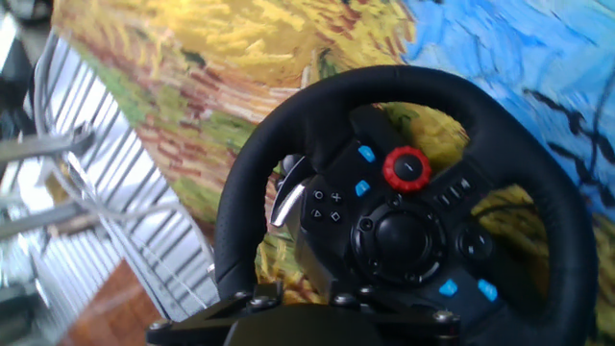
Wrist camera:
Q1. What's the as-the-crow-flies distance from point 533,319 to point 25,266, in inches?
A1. 51.0 inches

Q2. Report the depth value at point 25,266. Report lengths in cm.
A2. 118.8 centimeters

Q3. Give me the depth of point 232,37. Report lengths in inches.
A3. 22.1 inches

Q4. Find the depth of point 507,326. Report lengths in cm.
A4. 29.8 centimeters

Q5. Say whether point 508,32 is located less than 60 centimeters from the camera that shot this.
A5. Yes

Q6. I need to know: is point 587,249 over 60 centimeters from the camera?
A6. No

